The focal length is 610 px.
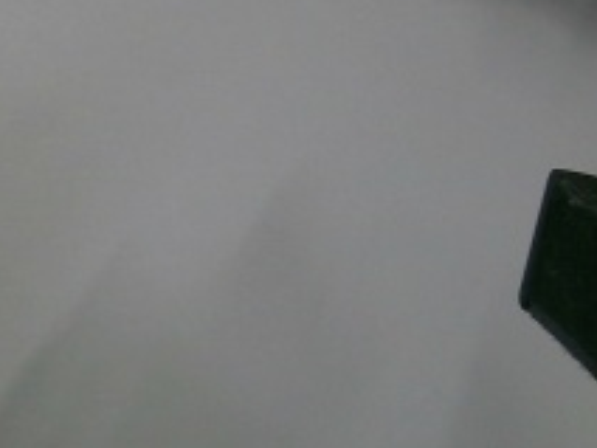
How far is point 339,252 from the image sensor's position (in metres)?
0.161

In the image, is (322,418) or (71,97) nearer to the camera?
(322,418)

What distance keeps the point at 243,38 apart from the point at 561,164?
0.103 metres

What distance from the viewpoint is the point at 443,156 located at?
18.7 centimetres

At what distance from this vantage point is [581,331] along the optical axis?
3.45 inches

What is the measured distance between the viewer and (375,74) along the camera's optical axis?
197mm

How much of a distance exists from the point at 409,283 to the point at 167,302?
62 millimetres

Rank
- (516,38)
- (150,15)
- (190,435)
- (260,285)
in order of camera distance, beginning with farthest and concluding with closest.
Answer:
(516,38), (150,15), (260,285), (190,435)

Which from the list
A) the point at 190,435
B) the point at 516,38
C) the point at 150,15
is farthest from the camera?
the point at 516,38

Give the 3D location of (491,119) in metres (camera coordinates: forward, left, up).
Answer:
(0.200, -0.058, 0.032)

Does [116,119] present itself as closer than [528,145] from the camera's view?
Yes

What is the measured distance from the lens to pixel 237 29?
0.193 m

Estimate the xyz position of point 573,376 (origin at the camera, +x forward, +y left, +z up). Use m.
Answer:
(0.162, -0.064, -0.036)

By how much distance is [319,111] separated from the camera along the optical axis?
0.184 metres

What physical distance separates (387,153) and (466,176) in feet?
0.076

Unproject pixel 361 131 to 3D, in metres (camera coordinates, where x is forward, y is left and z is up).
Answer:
(0.183, -0.018, 0.027)

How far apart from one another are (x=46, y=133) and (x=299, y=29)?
90 mm

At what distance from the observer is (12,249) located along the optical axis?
0.453 ft

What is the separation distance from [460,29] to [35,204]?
0.154 m

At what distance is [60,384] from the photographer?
127mm

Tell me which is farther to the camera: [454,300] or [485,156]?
[485,156]

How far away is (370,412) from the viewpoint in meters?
0.143

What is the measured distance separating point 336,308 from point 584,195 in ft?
0.249
